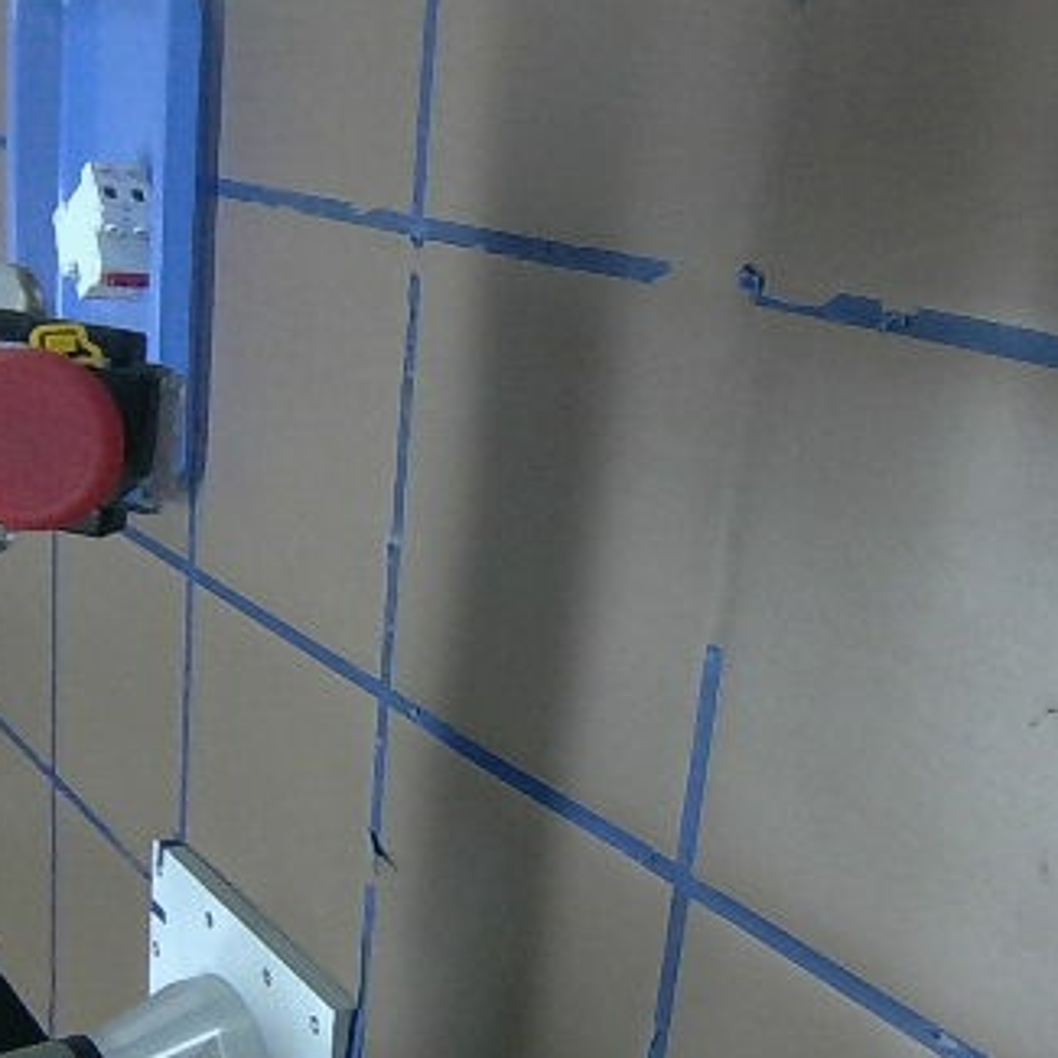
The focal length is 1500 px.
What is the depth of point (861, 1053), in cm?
55.6
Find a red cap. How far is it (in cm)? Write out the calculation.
Position in the image: (24, 431)
Opposite edges: (30, 349), (30, 529)
Apparent size = 529 - 349 = 180 px
True size ≈ 4.3 cm
Depth = focal length × true size / apparent size = 1500 × 4.3 / 180 = 35.8 cm
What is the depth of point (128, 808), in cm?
108.5
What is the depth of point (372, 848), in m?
0.82
